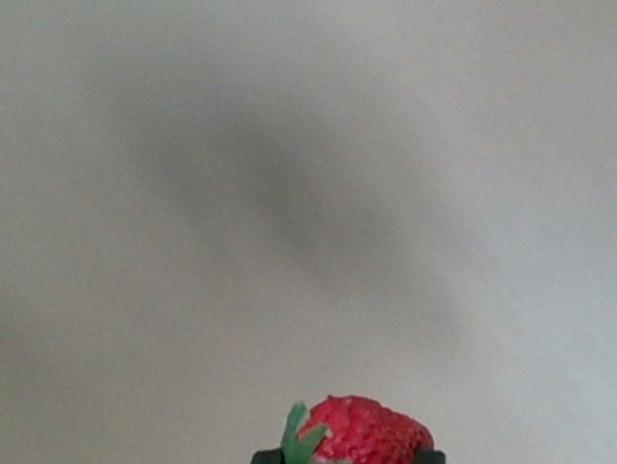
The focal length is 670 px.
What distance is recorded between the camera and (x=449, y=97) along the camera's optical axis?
0.965 ft

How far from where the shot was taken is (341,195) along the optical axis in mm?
304

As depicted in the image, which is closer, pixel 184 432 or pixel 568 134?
pixel 568 134

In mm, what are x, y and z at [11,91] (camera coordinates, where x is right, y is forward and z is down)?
(-137, 330, -65)

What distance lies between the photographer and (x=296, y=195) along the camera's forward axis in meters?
0.307

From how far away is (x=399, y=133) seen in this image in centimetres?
29.9

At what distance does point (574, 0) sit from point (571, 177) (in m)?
0.078

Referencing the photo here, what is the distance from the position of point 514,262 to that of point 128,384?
189 millimetres

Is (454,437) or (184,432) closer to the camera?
(454,437)

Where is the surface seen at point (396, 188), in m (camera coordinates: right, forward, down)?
(0.040, 0.300, -0.020)

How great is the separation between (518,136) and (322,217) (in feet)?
0.313

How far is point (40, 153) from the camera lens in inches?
12.93

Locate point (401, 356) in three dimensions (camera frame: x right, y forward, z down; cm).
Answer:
(4.3, 30.1, 5.7)

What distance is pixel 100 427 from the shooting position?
32.7cm

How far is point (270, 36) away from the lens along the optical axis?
308 mm

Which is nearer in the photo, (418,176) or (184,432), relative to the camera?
(418,176)

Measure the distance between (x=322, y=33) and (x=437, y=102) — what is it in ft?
0.199

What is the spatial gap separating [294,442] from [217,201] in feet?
0.587

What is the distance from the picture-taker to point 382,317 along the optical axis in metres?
0.302

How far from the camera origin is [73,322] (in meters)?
0.327

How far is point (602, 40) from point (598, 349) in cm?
13.8
